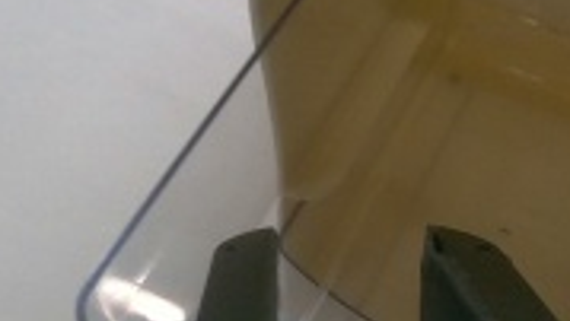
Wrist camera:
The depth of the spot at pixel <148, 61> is 357 mm.
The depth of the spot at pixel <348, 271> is 270 mm.
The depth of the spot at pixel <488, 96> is 314 mm.
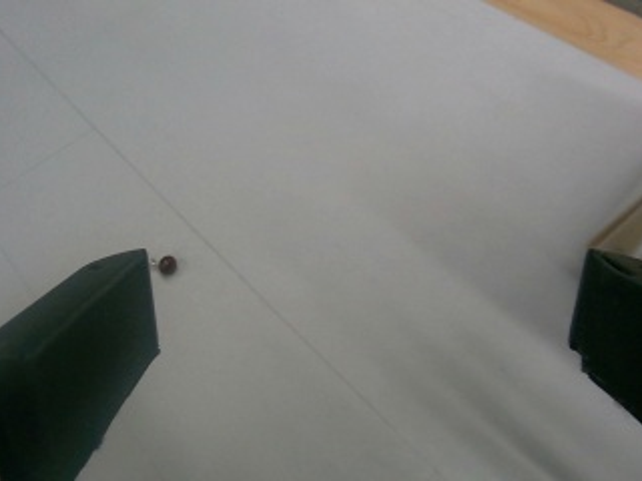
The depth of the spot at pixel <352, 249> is 255 mm.
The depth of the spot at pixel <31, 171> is 291 mm.
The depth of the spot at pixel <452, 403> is 214 mm.
